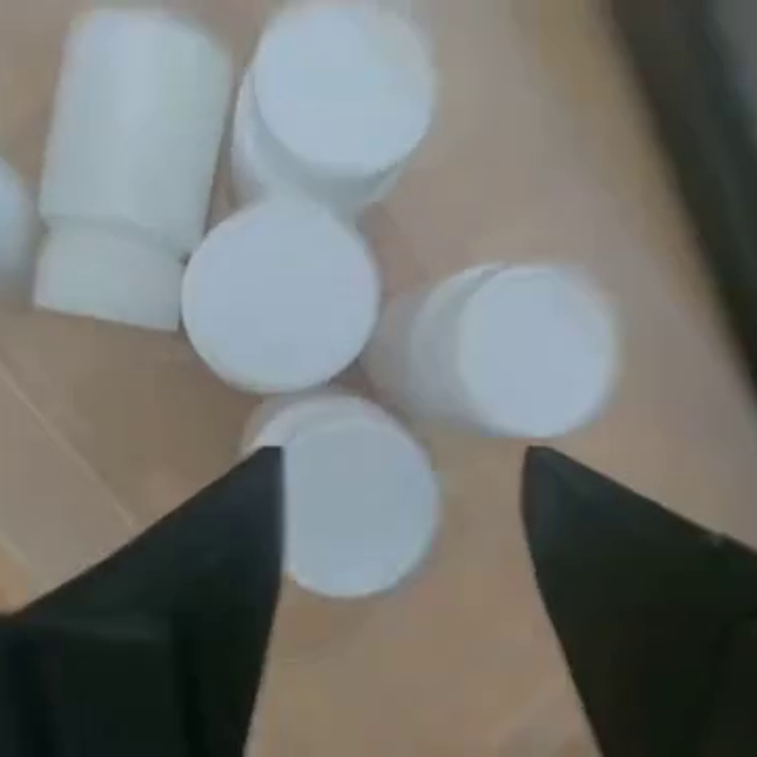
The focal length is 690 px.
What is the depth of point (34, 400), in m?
0.20
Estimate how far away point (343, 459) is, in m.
0.13
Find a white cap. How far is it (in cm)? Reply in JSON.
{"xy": [280, 297], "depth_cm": 13.1}
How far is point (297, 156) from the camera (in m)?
0.13
